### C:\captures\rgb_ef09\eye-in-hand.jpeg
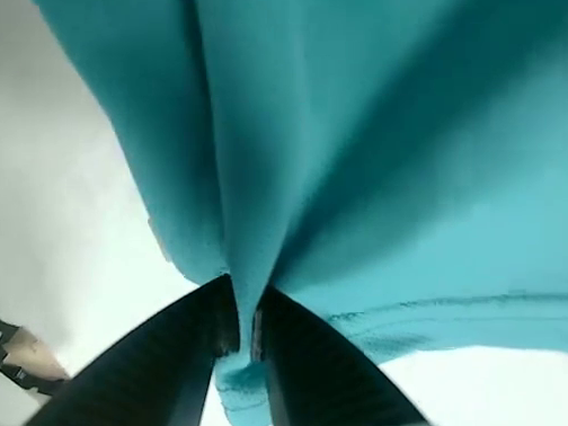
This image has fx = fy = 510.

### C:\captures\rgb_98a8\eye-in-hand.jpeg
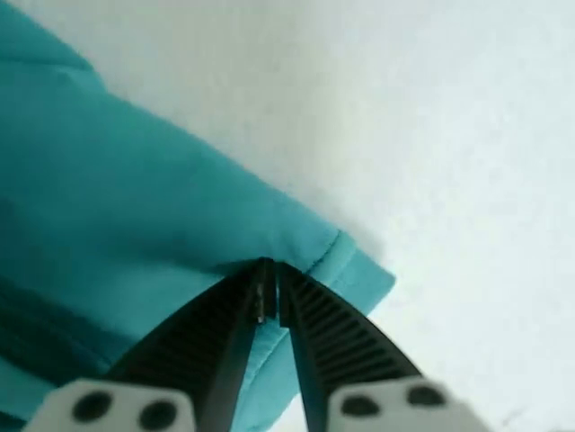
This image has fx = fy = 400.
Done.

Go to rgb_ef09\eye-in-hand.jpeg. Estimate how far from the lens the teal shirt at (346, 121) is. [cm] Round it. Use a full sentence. Seen from the camera, the teal shirt at (346, 121) lies at a depth of 13 centimetres.
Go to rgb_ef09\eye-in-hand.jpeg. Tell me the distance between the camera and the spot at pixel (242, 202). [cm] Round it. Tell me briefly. The spot at pixel (242, 202) sits 14 centimetres from the camera.
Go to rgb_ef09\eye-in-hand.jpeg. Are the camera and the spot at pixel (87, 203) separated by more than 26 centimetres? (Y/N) N
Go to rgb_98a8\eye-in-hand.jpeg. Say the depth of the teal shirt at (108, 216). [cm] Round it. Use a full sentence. The camera is separated from the teal shirt at (108, 216) by 13 centimetres.
